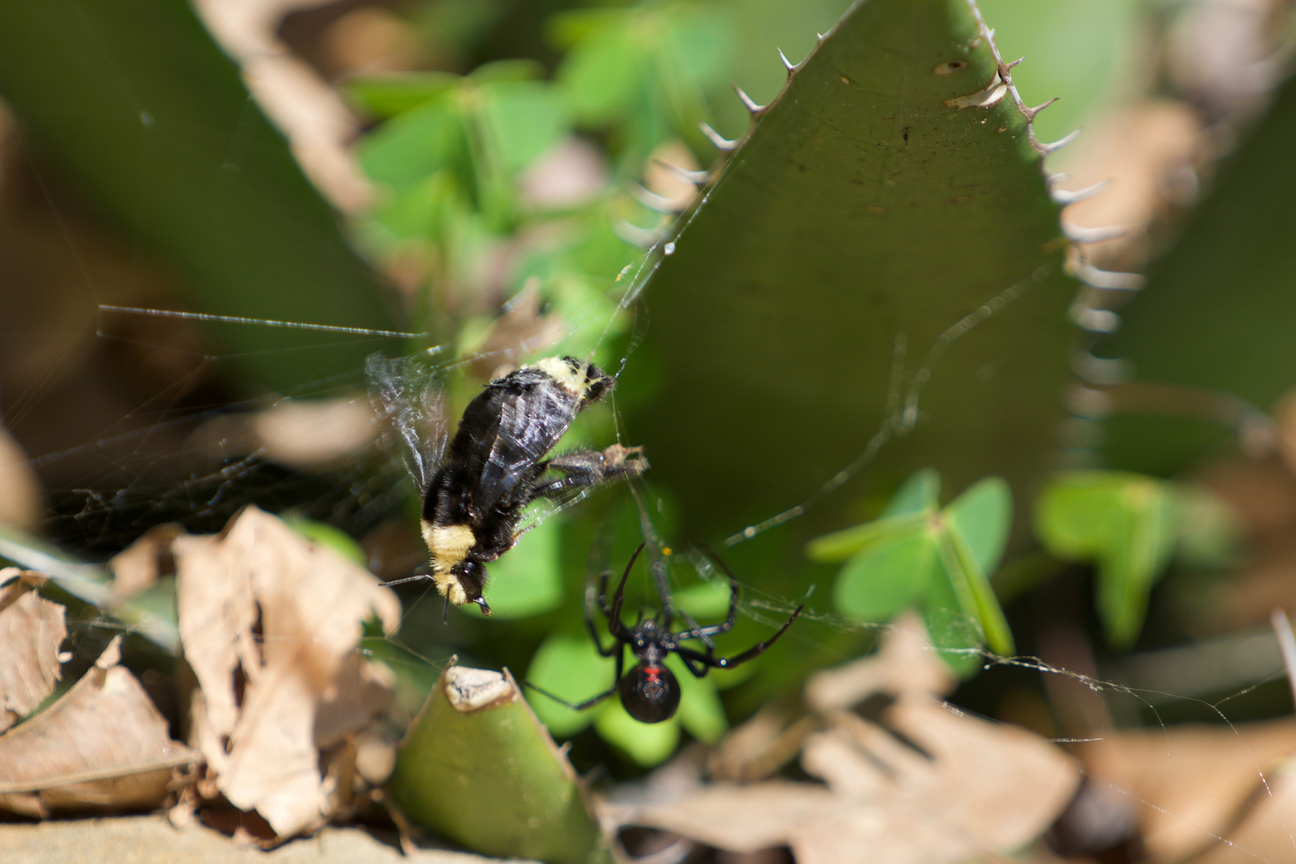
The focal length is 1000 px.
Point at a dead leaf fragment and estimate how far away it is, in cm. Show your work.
Pixel: (278, 663)
Edges: (259, 511), (295, 832)
Size in pixels = √((295 - 259)² + (832 - 511)²) = 323 px
Physical size ≈ 2.7 cm
Depth = focal length · physical size / size in pixels = 1000 · 2.7 / 323 = 8.4 cm
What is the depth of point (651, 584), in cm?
9.5
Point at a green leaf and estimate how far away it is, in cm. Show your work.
Pixel: (1112, 538)
Edges: (1085, 471), (1137, 636)
Size in pixels = √((1137 - 1085)² + (636 - 471)²) = 173 px
Physical size ≈ 1.9 cm
Depth = focal length · physical size / size in pixels = 1000 · 1.9 / 173 = 11.0 cm
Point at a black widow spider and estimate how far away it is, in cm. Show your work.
Pixel: (655, 647)
Edges: (528, 685), (802, 607)
Size in pixels = √((802 - 528)² + (685 - 607)²) = 285 px
Physical size ≈ 2.7 cm
Depth = focal length · physical size / size in pixels = 1000 · 2.7 / 285 = 9.5 cm
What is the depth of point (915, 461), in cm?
10.4
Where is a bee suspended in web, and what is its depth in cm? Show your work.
Pixel: (493, 459)
Edges: (389, 583), (599, 368)
Size in pixels = √((599 - 389)² + (583 - 368)²) = 301 px
Physical size ≈ 2.3 cm
Depth = focal length · physical size / size in pixels = 1000 · 2.3 / 301 = 7.6 cm
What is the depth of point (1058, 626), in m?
0.13
